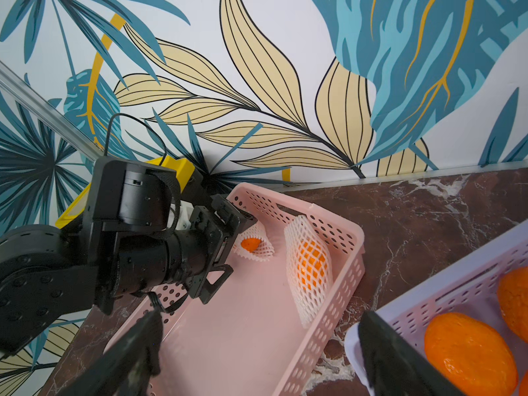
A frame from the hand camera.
Suppose the lens faces north horizontally: is the orange at column 467, row 349 more to the east or west of the image centre?
east
Sorting detections by x ascending, would the orange at column 467, row 349 come after or before an object sitting exactly at the image centre?
after
